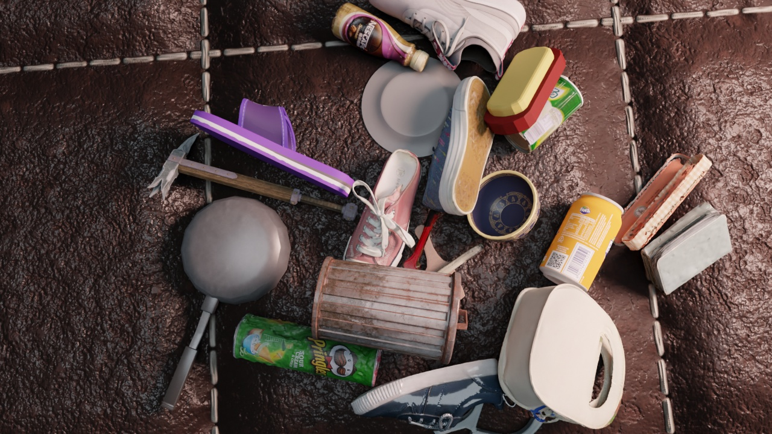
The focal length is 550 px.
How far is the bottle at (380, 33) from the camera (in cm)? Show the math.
Edges: (334, 17), (426, 63)
Real size across the line of sight ~ 17.2 cm
Apparent size = sqrt((426 - 334)**2 + (63 - 17)**2) = 103 px
Distance = focal length * real size / apparent size = 550 * 17.2 / 103 = 91.8 cm
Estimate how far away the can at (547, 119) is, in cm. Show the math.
Edges: (575, 85), (515, 148)
Real size across the line of sight ~ 14.0 cm
Apparent size = sqrt((575 - 515)**2 + (148 - 85)**2) = 87 px
Distance = focal length * real size / apparent size = 550 * 14.0 / 87 = 88.5 cm
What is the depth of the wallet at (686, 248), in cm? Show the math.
Edges: (646, 275), (726, 220)
Real size across the line of sight ~ 14.9 cm
Apparent size = sqrt((726 - 646)**2 + (275 - 220)**2) = 97 px
Distance = focal length * real size / apparent size = 550 * 14.9 / 97 = 84.5 cm
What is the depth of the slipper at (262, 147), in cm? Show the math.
Edges: (196, 110), (353, 183)
Real size across the line of sight ~ 27.6 cm
Apparent size = sqrt((353 - 196)**2 + (183 - 110)**2) = 173 px
Distance = focal length * real size / apparent size = 550 * 27.6 / 173 = 87.7 cm
